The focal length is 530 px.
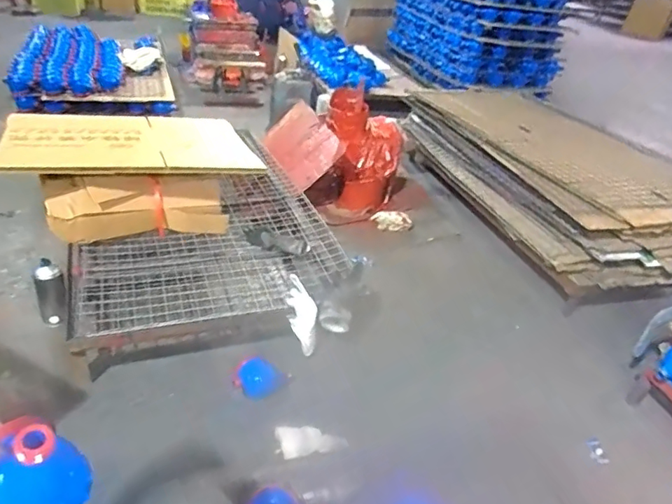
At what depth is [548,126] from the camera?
1964mm

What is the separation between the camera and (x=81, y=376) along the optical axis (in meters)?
1.219

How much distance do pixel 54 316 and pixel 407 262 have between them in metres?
1.050

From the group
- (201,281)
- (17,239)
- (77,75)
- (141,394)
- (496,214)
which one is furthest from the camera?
(77,75)

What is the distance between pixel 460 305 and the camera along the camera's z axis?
1617 mm

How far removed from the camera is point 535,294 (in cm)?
161.1

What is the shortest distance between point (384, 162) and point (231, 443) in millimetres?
1233

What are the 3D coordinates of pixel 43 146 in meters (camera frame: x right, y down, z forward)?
(-0.782, -0.281, 1.406)

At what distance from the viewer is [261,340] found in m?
1.332

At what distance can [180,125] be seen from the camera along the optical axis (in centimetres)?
166.4

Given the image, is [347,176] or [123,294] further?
[347,176]

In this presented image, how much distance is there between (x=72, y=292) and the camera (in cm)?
125.4

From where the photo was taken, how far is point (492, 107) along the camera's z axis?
2065 millimetres

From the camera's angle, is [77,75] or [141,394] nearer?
[141,394]

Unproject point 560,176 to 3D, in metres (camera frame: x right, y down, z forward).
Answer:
(0.704, -0.236, 1.654)

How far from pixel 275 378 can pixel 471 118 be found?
53.98 inches

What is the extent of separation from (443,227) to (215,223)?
2.726 feet

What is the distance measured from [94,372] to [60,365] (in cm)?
7.7

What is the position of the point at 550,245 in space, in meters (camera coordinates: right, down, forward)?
(0.650, -0.020, 1.596)

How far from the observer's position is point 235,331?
1323 mm

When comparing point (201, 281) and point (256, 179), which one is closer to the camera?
point (201, 281)

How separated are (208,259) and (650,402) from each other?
3.887 feet

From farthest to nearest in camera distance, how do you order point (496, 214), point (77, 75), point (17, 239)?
point (77, 75) → point (496, 214) → point (17, 239)
